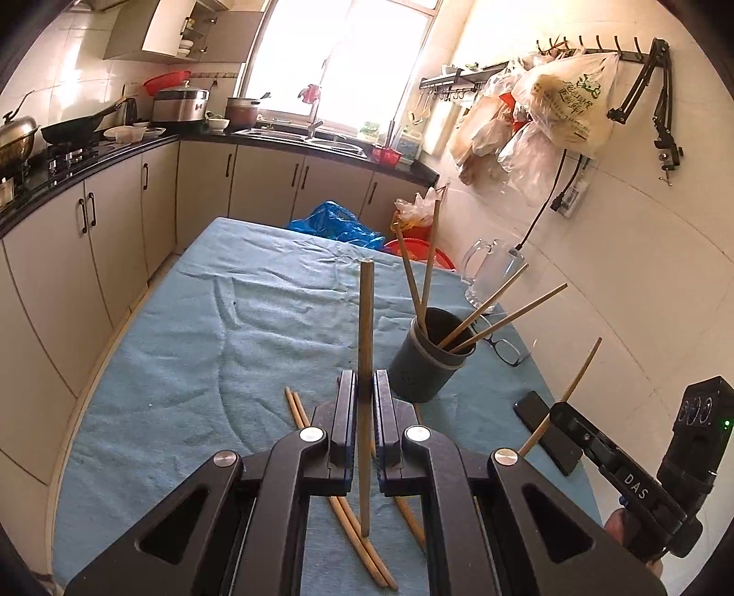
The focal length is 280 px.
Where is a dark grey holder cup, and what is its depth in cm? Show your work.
Pixel: (421, 367)
Endpoints: (402, 342), (454, 372)
Size in the image = √((454 - 402)² + (372 - 342)²) = 60 px
Real size ≈ 7.1 cm
Distance from the camera = focal length × real size / size in the image = 280 × 7.1 / 60 = 33.1 cm
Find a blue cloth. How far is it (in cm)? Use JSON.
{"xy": [253, 313], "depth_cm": 37.6}
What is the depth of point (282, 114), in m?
1.579
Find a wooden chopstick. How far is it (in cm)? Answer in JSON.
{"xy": [495, 296], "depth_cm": 32.7}
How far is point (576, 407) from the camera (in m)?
0.485
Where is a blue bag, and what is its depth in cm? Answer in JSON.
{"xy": [330, 220], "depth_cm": 95.4}
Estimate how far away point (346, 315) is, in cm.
44.0
